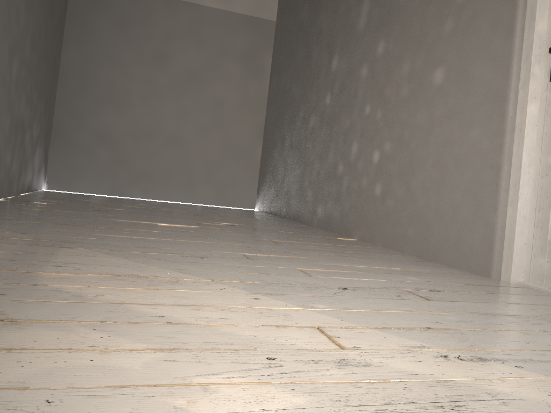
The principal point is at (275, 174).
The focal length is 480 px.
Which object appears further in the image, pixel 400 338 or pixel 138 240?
pixel 138 240

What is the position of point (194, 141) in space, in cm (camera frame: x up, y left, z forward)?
(43, 107, 627)

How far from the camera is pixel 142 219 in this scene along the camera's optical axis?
3344 millimetres

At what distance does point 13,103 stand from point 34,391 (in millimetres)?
3626

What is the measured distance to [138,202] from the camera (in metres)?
5.24

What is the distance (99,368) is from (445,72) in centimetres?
260

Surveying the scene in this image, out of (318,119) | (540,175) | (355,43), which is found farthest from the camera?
(318,119)

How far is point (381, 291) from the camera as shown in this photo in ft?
5.52

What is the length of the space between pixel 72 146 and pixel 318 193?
10.6 feet

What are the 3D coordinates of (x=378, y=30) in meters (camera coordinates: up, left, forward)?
(1.11, -0.80, 3.69)

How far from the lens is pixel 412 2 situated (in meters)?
3.27

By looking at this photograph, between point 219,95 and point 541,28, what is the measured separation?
457 centimetres

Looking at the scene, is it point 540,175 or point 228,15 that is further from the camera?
point 228,15

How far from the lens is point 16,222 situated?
247 cm

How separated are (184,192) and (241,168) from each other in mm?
830

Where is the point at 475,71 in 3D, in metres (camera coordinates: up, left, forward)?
(0.56, -1.08, 2.58)

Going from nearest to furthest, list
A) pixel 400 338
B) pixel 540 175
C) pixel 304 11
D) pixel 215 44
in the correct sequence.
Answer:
pixel 400 338 → pixel 540 175 → pixel 304 11 → pixel 215 44

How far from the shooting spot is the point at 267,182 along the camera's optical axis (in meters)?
6.07

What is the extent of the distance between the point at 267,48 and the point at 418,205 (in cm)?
423

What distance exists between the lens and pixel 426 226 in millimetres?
2835

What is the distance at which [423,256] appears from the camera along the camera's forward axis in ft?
9.29

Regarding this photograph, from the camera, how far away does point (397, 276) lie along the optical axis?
207 cm
